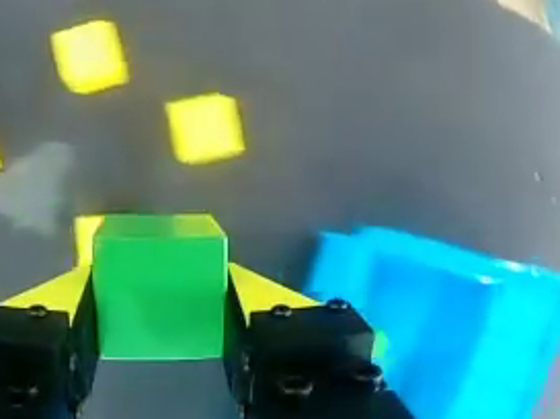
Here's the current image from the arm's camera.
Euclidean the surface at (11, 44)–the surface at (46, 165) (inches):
3
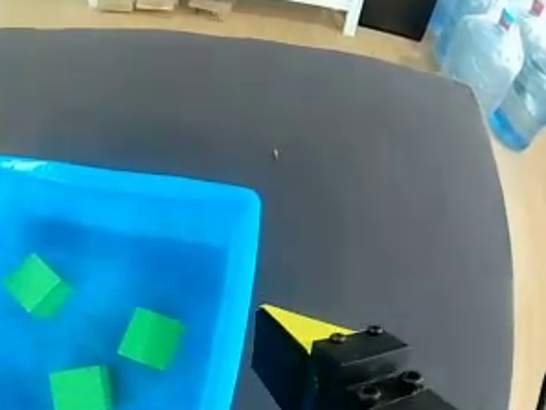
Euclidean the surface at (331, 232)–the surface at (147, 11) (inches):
58
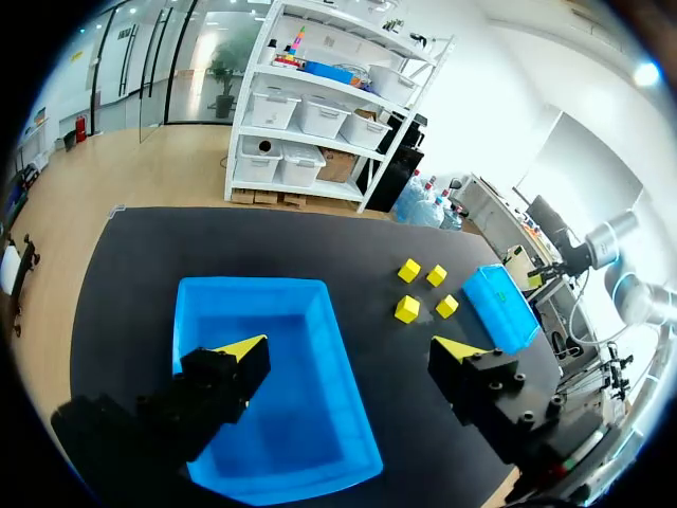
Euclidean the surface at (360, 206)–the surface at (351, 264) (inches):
61
